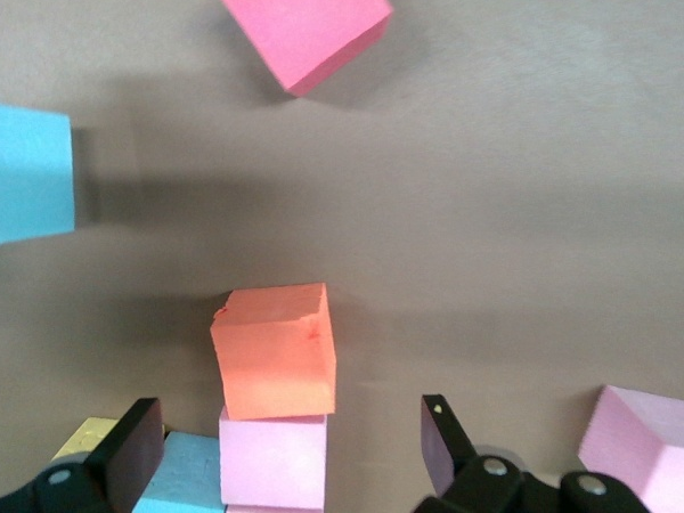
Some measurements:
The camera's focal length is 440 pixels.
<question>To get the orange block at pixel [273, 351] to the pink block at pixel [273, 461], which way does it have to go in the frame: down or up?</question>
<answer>down</answer>
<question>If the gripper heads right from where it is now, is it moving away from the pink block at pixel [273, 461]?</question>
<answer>yes</answer>
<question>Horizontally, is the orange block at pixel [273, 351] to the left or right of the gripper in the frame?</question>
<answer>left</answer>
